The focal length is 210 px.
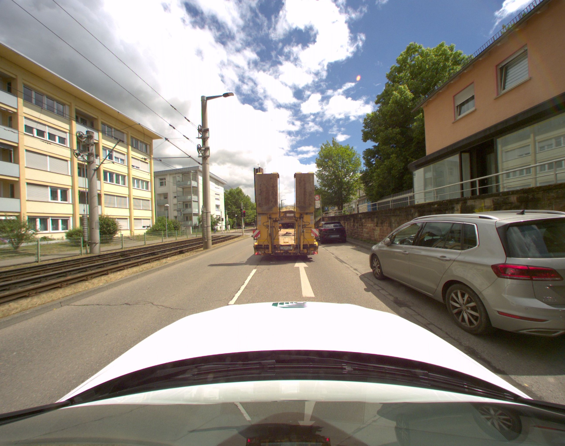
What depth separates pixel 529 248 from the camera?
2.45 metres

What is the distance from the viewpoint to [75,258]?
12156mm

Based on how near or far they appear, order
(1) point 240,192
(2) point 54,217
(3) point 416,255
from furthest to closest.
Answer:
(1) point 240,192 > (2) point 54,217 > (3) point 416,255

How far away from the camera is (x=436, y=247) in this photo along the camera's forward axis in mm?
3413

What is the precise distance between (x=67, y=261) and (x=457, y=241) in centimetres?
1565

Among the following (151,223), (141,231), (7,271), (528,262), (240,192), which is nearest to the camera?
(528,262)

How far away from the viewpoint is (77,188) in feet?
66.6

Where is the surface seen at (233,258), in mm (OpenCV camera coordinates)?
(-2368, 1594, 9392)

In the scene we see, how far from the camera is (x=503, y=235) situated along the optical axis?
2490mm

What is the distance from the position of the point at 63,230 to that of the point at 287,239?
914 inches

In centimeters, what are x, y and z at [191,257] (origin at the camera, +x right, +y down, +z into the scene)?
(-426, 160, 947)

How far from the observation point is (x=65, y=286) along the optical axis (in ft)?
20.2

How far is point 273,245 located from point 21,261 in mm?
13493

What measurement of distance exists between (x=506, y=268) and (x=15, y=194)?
27.4 m

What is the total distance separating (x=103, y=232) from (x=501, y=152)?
25931 millimetres

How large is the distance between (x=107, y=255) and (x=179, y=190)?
37.4m

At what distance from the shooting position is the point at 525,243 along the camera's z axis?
7.86ft

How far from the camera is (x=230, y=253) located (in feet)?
36.0

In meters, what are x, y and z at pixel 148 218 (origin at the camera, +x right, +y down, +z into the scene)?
(-19.27, -0.47, 29.64)

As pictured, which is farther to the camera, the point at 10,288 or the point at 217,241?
the point at 217,241

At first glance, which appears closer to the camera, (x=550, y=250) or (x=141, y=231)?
(x=550, y=250)

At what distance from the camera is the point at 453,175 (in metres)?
10.2

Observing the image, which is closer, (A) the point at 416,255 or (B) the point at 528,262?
(B) the point at 528,262
